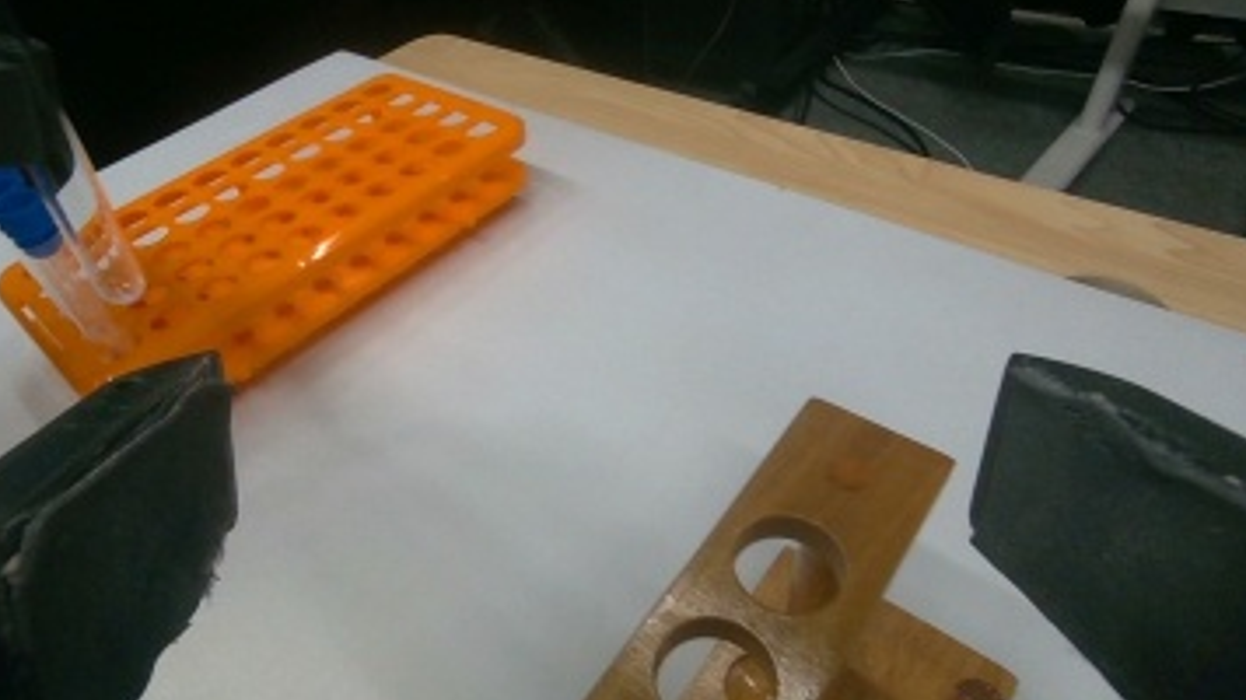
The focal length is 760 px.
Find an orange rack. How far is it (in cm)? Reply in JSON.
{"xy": [327, 197], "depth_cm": 37.3}
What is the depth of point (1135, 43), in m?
1.306
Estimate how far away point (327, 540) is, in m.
0.279
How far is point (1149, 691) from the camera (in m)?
0.067
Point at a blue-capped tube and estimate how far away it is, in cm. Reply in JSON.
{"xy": [22, 211], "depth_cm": 24.6}
